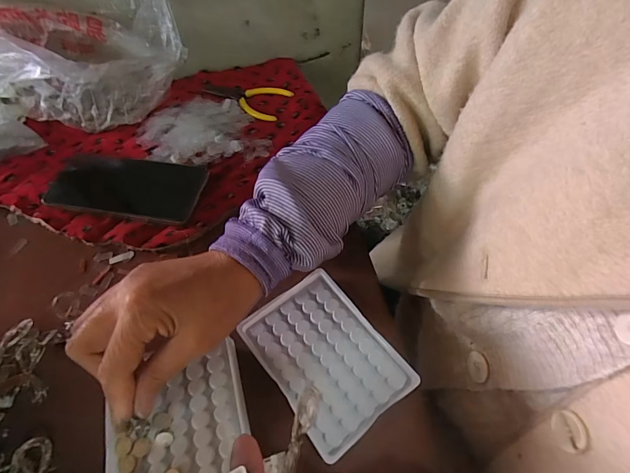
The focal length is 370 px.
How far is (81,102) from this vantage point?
0.445 m

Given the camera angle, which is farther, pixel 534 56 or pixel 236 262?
pixel 236 262

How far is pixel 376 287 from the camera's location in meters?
0.344

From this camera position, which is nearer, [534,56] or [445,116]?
[534,56]

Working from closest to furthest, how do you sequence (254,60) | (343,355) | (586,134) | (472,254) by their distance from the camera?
(586,134), (472,254), (343,355), (254,60)

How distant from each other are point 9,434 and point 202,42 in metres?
0.476

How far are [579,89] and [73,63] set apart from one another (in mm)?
469

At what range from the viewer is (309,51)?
551 mm

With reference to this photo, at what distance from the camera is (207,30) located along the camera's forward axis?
487mm

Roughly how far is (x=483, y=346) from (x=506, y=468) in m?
0.083

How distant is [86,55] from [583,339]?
0.598 metres

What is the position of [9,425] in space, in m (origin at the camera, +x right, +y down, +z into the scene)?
(-0.235, 0.145, 0.282)

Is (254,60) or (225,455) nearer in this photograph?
(225,455)

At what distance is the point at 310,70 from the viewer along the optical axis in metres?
0.568

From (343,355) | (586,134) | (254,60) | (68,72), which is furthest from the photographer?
(254,60)

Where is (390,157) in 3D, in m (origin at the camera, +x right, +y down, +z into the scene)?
(0.065, -0.068, 0.318)

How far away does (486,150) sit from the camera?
263 mm

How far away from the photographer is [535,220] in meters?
0.223

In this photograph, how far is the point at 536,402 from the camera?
0.828 feet

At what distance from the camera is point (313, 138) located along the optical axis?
0.314m

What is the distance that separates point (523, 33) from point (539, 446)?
25.1cm

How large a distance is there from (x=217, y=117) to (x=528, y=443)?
0.449 m

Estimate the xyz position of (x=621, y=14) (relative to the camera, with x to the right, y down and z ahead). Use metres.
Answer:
(0.147, -0.106, 0.176)
